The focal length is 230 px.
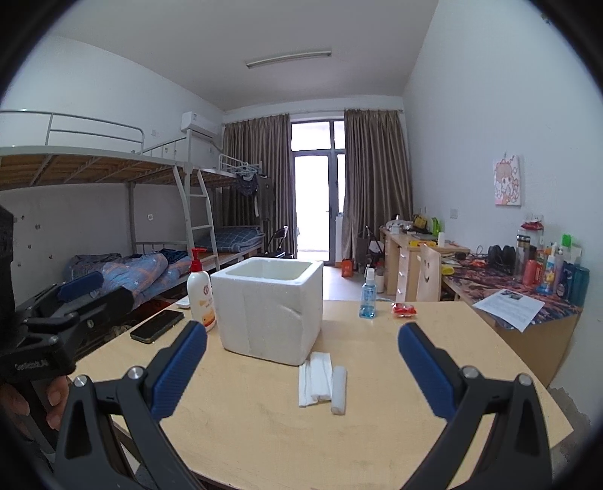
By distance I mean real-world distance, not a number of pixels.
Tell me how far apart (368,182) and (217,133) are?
2.859 metres

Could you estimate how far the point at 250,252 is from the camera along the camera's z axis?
3.556m

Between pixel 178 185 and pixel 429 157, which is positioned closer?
pixel 178 185

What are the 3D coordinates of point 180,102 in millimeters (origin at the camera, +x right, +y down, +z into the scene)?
(-1877, -2389, 2620)

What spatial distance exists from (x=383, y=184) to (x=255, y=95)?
272.7 centimetres

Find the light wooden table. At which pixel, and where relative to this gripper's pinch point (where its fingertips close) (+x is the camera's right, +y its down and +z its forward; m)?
[264,426], offset (-0.053, 0.193, 0.120)

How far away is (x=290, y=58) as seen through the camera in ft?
7.105

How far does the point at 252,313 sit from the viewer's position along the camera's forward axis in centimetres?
38.4

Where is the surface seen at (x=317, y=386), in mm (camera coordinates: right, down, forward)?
(23, 198, 315)

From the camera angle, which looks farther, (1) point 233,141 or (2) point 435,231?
(1) point 233,141

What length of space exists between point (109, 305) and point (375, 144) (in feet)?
13.096

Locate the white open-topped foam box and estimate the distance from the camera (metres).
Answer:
(269,313), 0.374 metres

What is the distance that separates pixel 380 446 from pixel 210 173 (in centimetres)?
276.7

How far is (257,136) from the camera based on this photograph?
3.718 metres

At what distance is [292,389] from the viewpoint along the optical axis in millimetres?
326

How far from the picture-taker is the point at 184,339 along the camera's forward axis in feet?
0.289

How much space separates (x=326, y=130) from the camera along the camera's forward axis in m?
3.669

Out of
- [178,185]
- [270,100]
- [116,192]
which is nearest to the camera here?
[178,185]

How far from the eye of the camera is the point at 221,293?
396 millimetres
